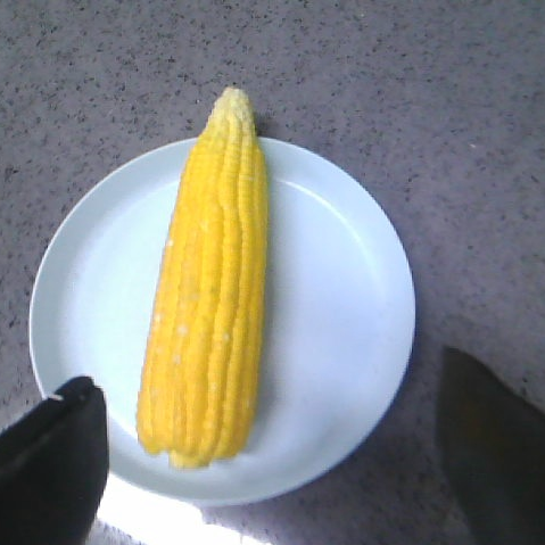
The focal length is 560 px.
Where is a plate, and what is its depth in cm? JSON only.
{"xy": [339, 290], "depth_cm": 28.4}
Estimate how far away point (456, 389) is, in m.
0.106
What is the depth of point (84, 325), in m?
0.284
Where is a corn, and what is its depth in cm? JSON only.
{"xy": [197, 395], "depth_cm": 22.8}
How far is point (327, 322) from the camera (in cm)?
28.0
